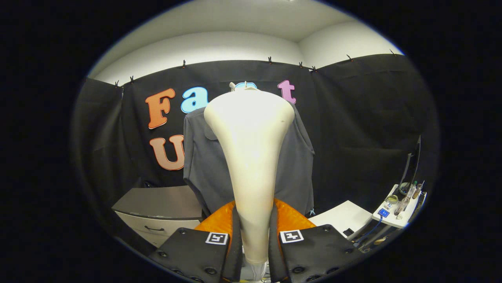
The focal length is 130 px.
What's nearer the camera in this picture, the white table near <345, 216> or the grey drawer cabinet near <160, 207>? the grey drawer cabinet
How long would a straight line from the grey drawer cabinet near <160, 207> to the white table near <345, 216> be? 46.3 inches
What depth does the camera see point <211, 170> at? 14.3 inches
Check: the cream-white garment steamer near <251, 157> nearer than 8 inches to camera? yep
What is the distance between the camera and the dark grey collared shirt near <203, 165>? 14.0 inches
